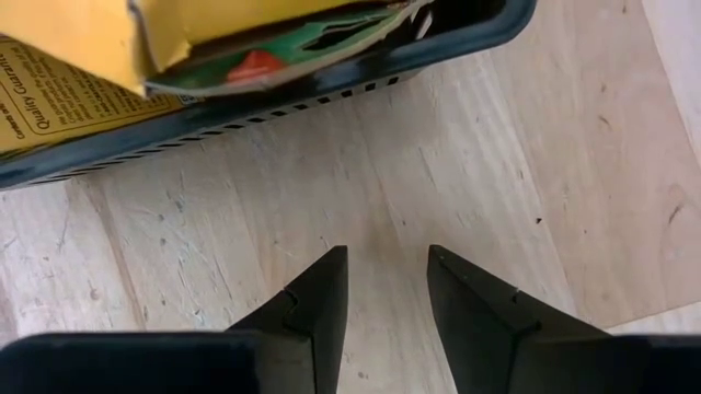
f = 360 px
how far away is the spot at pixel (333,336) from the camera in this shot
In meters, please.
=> Close to 0.078 meters.
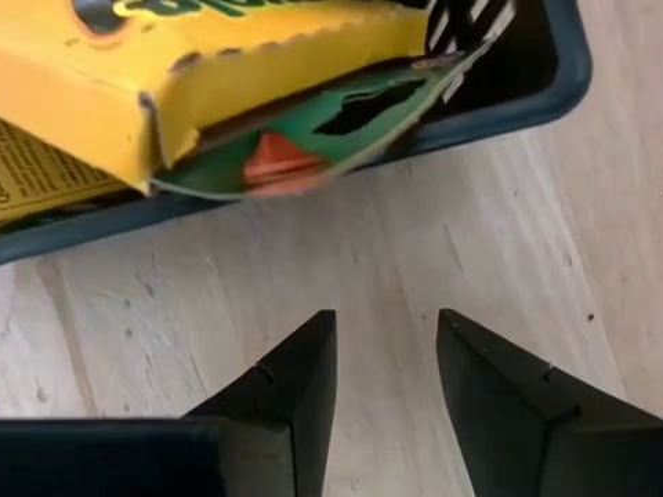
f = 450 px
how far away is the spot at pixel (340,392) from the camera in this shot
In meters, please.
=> Close to 0.121 meters.
